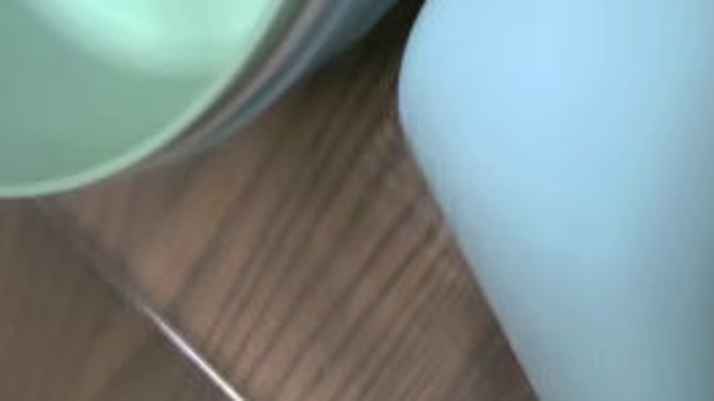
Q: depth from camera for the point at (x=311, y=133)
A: 17.8 cm
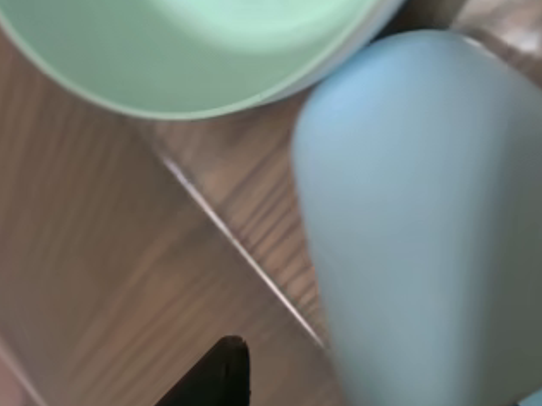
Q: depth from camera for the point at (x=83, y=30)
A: 14.6 cm
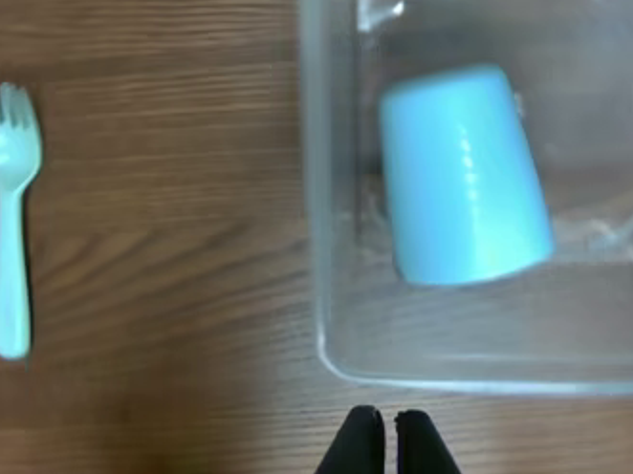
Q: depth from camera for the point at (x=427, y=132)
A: 23.1 cm
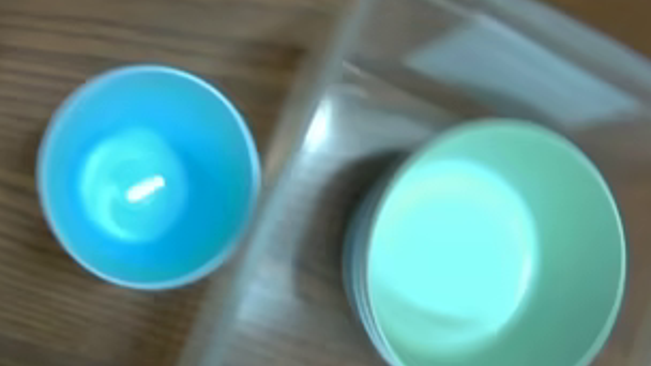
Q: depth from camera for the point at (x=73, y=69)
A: 31.0 cm
